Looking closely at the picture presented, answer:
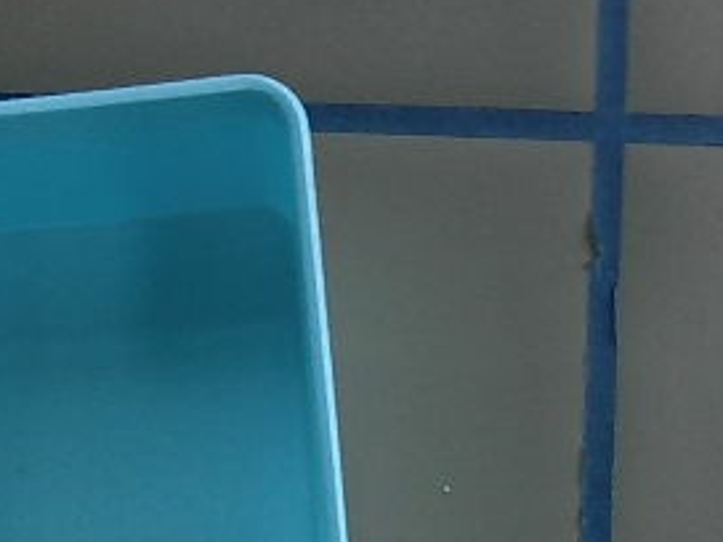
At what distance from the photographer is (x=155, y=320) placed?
0.41 metres

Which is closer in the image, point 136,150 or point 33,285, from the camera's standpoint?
point 136,150

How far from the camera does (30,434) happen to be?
0.40 m

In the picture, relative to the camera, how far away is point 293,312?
40.6cm

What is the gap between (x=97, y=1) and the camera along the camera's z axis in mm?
428

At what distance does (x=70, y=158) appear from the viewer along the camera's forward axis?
1.152 ft

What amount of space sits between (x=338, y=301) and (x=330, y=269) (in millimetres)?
11

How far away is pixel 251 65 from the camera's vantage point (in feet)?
1.39

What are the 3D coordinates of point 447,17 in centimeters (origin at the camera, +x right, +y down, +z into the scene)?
(2.9, -8.4, 42.4)

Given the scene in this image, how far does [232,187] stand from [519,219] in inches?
3.78

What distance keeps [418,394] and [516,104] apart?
0.10 metres

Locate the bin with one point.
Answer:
[320,439]

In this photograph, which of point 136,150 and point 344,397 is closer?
point 136,150

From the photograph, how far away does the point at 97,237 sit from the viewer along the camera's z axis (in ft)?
1.35

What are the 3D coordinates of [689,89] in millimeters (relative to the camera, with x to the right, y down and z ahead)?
(109, -60, 418)

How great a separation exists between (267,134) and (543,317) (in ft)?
0.39

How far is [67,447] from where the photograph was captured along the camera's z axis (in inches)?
15.79

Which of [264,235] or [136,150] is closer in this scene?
[136,150]
